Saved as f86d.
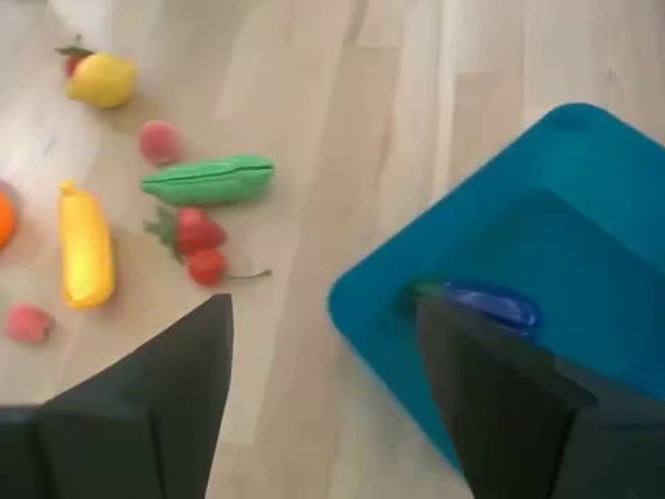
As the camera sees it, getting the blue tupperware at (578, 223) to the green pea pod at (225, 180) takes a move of 228 mm to the left, 32 mm up and 33 mm forward.
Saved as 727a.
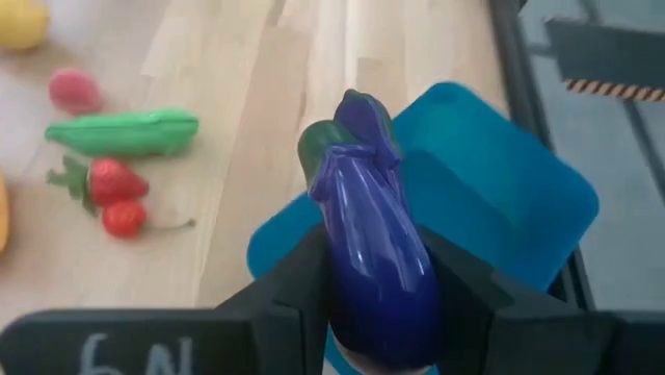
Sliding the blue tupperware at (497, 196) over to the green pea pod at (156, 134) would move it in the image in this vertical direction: up.
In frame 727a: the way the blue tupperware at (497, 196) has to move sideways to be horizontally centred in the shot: left.
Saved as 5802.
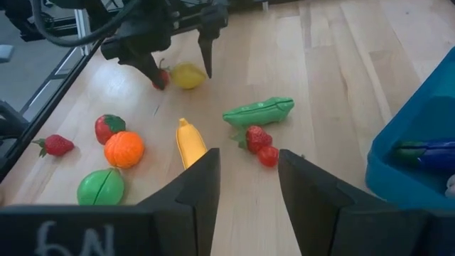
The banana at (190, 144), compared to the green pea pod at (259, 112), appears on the left side in the image.
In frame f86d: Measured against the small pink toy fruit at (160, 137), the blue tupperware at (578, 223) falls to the right in the image.
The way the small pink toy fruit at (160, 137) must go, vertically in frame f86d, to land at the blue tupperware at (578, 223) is down.
